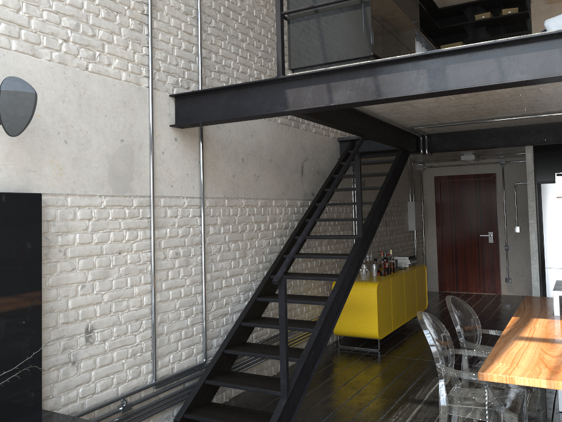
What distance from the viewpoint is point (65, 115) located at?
3.23m

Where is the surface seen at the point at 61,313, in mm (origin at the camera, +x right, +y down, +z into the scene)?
(-1294, 602, 3213)

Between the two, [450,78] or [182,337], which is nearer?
[450,78]

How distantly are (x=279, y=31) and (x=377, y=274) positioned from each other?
3.95 meters

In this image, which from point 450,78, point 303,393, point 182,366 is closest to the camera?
point 450,78

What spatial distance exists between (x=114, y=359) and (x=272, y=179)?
244cm

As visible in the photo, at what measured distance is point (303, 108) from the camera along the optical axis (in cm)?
349

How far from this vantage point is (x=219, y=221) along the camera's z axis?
15.1ft

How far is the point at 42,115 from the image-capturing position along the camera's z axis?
3.10 m

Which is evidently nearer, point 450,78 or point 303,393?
point 450,78

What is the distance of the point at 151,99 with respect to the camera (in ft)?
12.6

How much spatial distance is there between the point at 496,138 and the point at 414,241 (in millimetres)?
4098

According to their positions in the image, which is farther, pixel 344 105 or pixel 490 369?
pixel 344 105

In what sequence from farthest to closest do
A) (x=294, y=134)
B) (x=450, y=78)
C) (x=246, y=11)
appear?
(x=294, y=134) → (x=246, y=11) → (x=450, y=78)

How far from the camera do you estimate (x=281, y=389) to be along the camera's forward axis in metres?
3.66

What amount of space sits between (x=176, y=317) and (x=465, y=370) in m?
2.10

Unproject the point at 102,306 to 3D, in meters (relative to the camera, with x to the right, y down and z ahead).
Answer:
(-1.14, 0.61, 3.48)

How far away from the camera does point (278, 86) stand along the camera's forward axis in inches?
144

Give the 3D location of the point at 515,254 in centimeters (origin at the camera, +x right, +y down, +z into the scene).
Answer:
(423, 77, 969)

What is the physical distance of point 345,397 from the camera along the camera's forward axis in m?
4.66

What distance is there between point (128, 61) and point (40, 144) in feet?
3.15

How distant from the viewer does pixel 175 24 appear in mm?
4132

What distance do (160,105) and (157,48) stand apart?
43 cm
